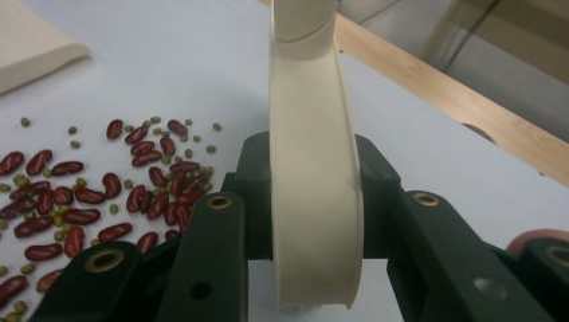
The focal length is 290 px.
<question>From where this photo was taken, how far away is point (28, 299), in centimetres? No need to be exact. Say it as you would aloud.</question>
<answer>Thirteen centimetres</answer>
<question>How far is point (172, 273) from where the picture was taken, in centimetres? No need to be exact. Say it as you would aloud.</question>
<answer>Five centimetres</answer>
<question>Compute the depth difference, point (148, 51) minus point (376, 286). Answer in centimetres. No need to be exact. Say it as you would aloud.</question>
<answer>Eight centimetres</answer>
<question>I'm trying to figure out if point (30, 298) or point (26, 193) is closer to the camera. Which?</question>
<answer>Point (30, 298)</answer>
